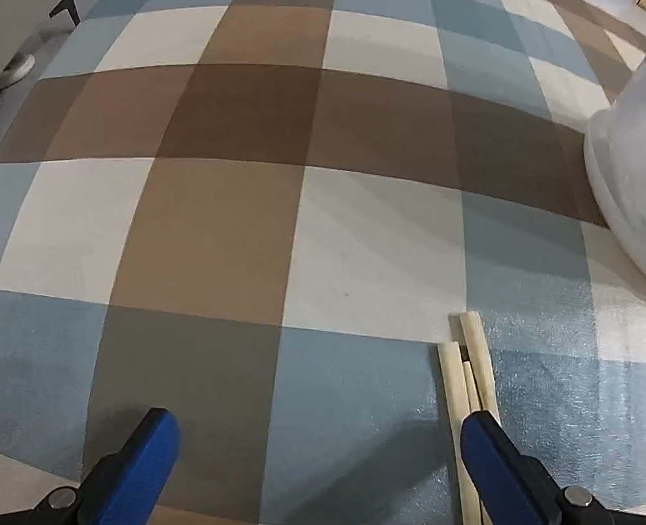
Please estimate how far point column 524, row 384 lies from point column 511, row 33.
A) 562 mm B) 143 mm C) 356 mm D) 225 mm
D)
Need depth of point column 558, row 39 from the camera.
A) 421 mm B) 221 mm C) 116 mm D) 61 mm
B)
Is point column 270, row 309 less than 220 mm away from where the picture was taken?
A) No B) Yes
B)
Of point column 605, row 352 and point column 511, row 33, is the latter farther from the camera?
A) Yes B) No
A)
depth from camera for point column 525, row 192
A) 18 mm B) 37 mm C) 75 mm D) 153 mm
D)
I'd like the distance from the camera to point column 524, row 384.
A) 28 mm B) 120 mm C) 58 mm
B)
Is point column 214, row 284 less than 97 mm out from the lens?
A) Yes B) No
B)
